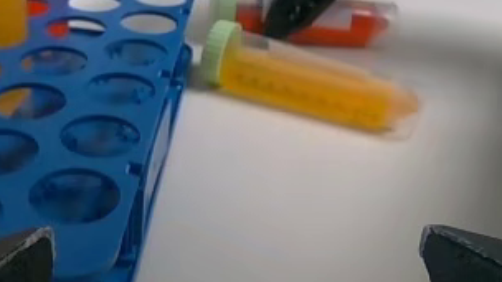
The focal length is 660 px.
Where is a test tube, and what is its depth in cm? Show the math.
Position in the image: (266, 71)
Edge pixels: (203, 48), (408, 123)
Size in pixels = √((408 - 203)² + (123 - 48)²) = 218 px
Real size ≈ 11.3 cm
Depth = focal length · real size / size in pixels = 660 · 11.3 / 218 = 34.2 cm
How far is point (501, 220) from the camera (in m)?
0.28
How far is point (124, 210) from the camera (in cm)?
20.2
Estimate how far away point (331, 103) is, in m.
0.33
